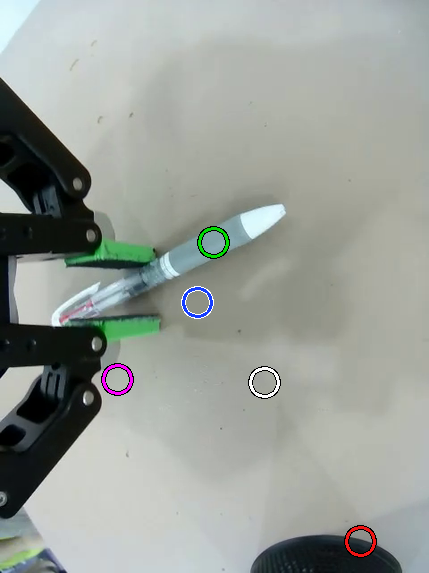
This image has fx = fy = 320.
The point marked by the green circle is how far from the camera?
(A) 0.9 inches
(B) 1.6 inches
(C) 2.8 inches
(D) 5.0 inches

D

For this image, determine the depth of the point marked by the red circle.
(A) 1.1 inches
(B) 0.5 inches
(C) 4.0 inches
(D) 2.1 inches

C

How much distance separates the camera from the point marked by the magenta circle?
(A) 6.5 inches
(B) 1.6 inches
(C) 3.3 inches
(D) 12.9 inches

A

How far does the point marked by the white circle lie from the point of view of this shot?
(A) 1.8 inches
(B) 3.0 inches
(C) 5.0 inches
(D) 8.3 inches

C

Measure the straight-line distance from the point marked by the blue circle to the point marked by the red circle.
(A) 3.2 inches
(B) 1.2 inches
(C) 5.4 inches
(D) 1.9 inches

C

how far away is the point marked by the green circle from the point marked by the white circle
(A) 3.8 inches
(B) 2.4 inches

B

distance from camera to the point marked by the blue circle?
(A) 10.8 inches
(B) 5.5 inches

B

